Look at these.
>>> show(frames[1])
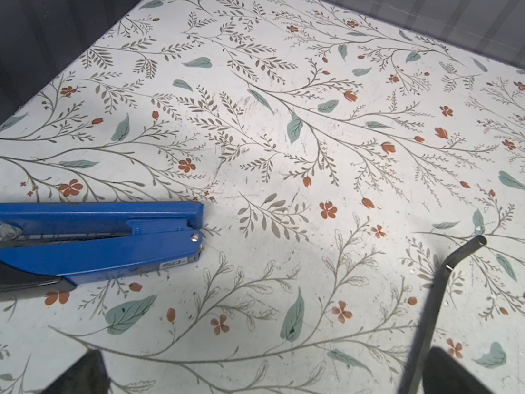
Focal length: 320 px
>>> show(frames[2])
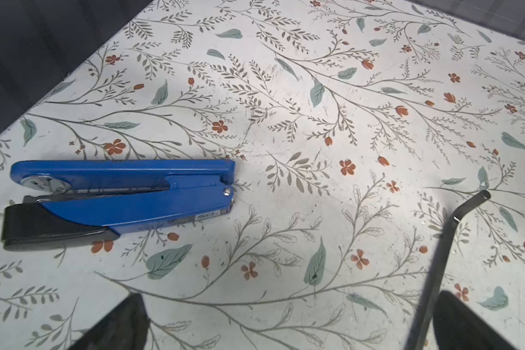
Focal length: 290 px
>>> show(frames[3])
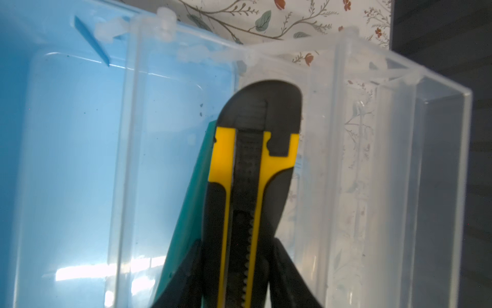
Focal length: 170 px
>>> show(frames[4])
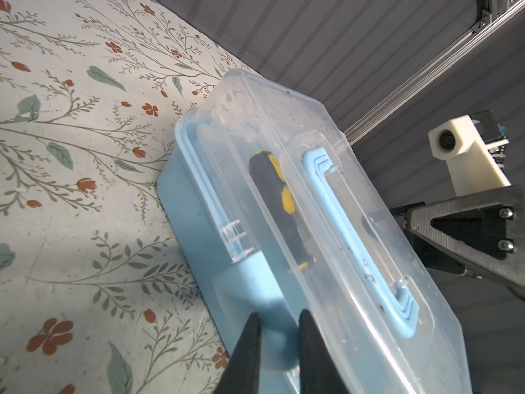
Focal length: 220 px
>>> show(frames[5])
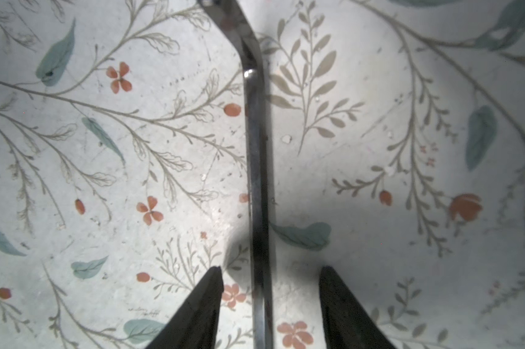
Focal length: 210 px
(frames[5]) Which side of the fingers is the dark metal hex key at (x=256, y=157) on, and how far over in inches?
Left by 0.2 inches

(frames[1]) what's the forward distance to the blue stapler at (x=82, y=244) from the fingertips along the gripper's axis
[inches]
4.1 inches

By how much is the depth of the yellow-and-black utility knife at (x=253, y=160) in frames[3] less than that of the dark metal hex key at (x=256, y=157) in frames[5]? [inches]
0.9 inches

